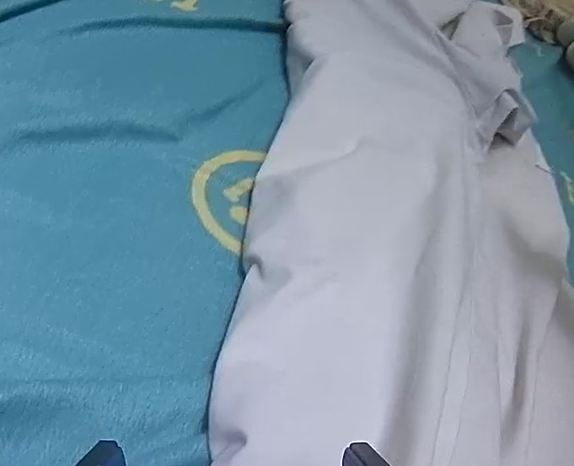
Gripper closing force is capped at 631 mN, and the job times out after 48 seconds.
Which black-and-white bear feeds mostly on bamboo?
The giant panda

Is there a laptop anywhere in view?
No, there isn't.

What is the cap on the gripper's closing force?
631 mN

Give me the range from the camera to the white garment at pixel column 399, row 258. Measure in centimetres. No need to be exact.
29

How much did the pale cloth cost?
The photo can't show what the cloth cost.

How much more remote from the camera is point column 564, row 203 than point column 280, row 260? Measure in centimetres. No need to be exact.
26

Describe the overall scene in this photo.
A long piece of pale cloth lies over a blue-teal fabric that has yellow markings on it. The pale cloth is wrinkled and bunched up near the top right. Two dark tips, probably the gripper's, poke in at the bottom edge.

